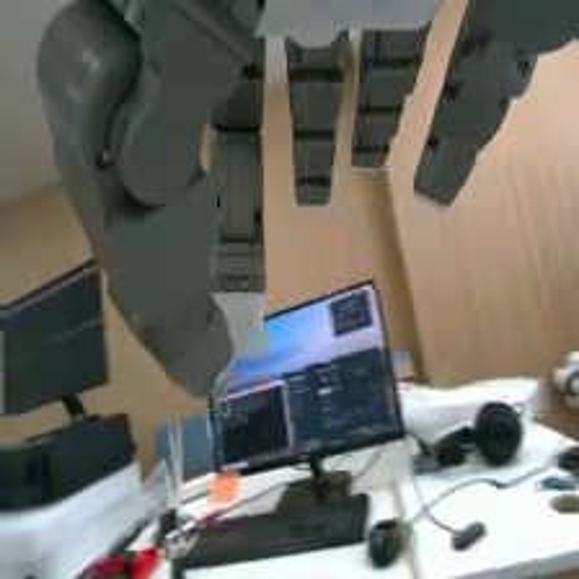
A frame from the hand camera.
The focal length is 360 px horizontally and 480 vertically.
depth of pixel (x=562, y=205)
In mm, please. A rough figure will do.
Roughly 2414 millimeters.
depth of pixel (x=94, y=363)
In mm, please. A rough figure will do.
Roughly 1124 millimeters.
depth of pixel (x=146, y=523)
In mm, please. A rough figure will do.
Roughly 1237 millimeters.
